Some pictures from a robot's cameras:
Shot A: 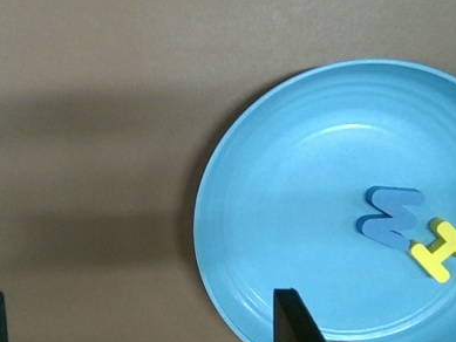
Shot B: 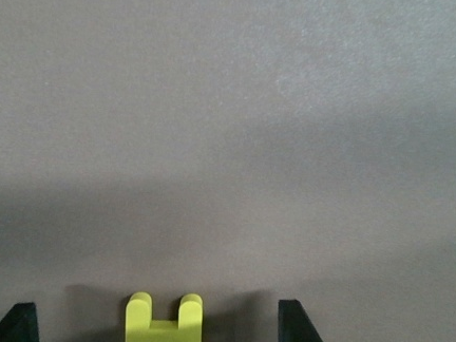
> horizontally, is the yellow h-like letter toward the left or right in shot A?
right
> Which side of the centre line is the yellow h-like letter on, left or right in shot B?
left
